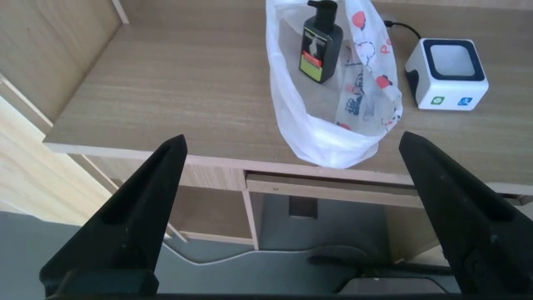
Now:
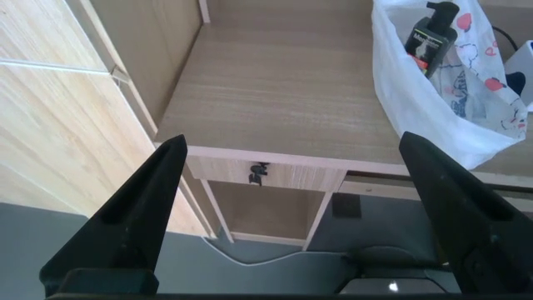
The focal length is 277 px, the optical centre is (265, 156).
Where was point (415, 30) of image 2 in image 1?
[305, 28]
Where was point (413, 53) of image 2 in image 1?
[308, 51]
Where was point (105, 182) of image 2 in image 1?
[32, 180]
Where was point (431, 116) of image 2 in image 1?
[294, 113]
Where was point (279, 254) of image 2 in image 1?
[232, 253]
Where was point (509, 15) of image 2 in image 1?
[430, 14]
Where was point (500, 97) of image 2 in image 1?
[386, 94]
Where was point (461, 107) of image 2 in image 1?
[357, 105]
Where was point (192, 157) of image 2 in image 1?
[94, 157]
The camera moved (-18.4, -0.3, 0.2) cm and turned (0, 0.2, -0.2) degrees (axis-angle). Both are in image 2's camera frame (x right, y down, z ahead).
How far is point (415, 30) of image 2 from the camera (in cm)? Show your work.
Match in image 1: (305, 28)
Lens distortion: small
Corrected for the turn = (305, 28) rotated by (0, -0.2, 0.2) degrees = (304, 28)
Shift in x = 304 − 415 = -111 px
Pixels from centre = 304 − 265 = 39 px
Depth = (focal length × move right − pixels from centre × move ahead) / shift = (277 × (-18.4) − 39 × 0.2) / (-111) = (-5096.8 − 7.8) / (-111) = -5104.6 / (-111) = 46.0 cm
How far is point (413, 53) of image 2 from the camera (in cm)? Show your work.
Match in image 1: (308, 51)
Lens distortion: small
Corrected for the turn = (308, 51) rotated by (0, -0.2, 0.2) degrees = (307, 51)
Shift in x = 307 − 413 = -106 px
Pixels from centre = 307 − 265 = 42 px
Depth = (focal length × move right − pixels from centre × move ahead) / shift = (277 × (-18.4) − 42 × 0.2) / (-106) = (-5096.8 − 8.4) / (-106) = -5105.2 / (-106) = 48.2 cm
